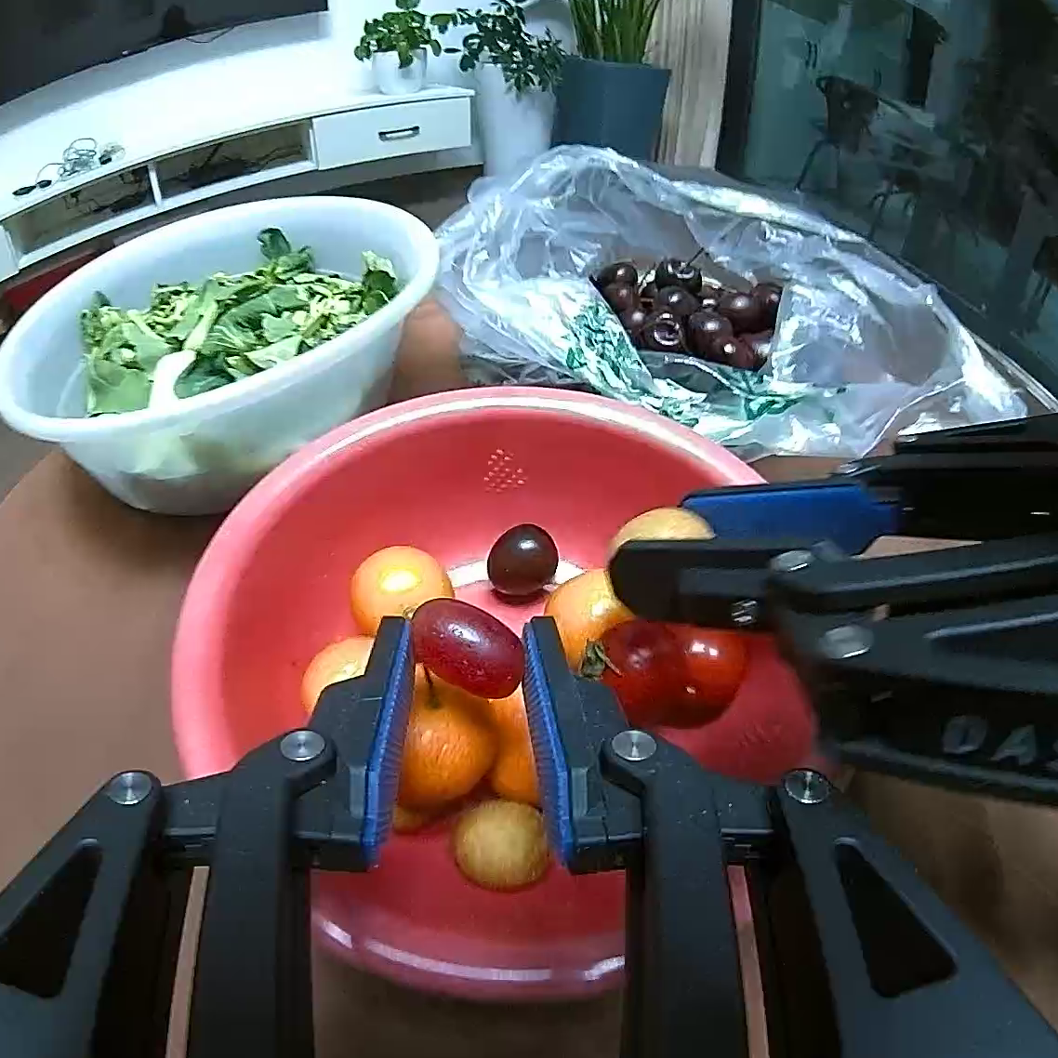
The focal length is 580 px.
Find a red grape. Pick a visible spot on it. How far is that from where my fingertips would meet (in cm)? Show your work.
Where the fingertips would meet: pixel (465, 641), depth ≈ 13.1 cm
Red grape: pixel (468, 648), depth ≈ 11.6 cm
Forward = object depth - fingertip depth = 11.6 - 13.1 = -1.5 cm
Right of the fingertips ≈ 0.1 cm
Down from the fingertips ≈ -0.2 cm
Total distance = √(forward² + right² + down²) = √((-1.5)² + 0.1² + (-0.2)²) = 1.5 cm
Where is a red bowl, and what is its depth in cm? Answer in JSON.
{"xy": [336, 490], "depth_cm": 19.6}
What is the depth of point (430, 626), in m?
0.12
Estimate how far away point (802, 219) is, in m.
0.26
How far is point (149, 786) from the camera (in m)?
0.07
